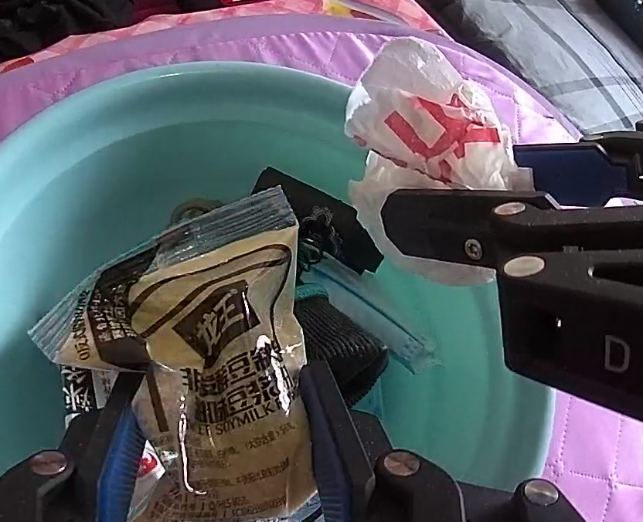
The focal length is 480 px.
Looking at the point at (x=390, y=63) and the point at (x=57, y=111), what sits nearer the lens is the point at (x=390, y=63).
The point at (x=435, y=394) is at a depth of 23.6cm.
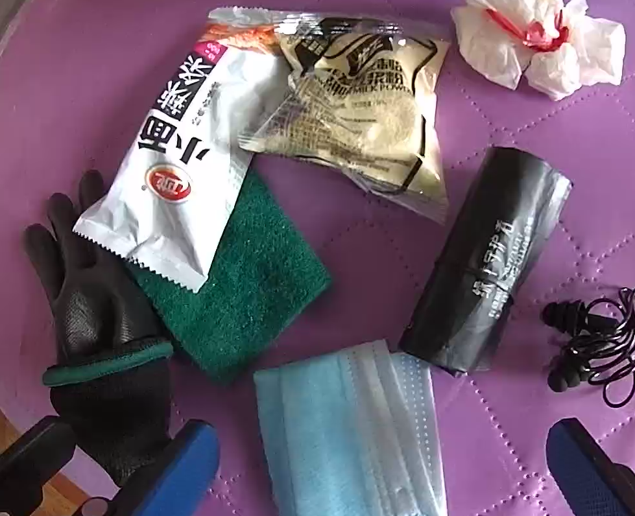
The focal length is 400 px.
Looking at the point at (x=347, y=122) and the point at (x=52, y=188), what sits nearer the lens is the point at (x=347, y=122).
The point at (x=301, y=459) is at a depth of 10.5cm.
